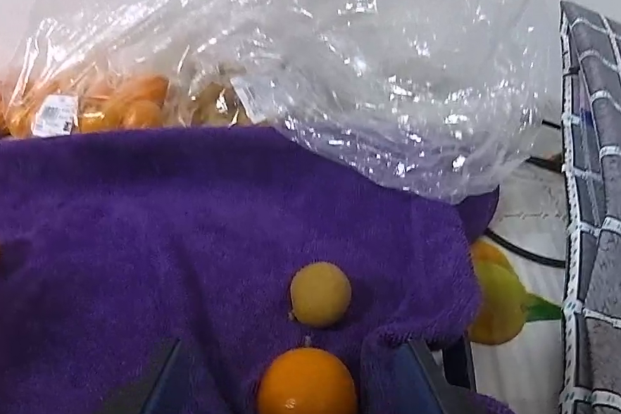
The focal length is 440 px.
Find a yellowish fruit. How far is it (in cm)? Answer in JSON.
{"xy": [320, 289], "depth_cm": 16.3}
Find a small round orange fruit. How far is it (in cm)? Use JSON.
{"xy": [305, 396], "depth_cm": 12.2}
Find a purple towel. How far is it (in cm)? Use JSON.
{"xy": [133, 241], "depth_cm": 21.6}
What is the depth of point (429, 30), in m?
0.207
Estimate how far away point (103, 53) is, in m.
0.315
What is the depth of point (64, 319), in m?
0.179
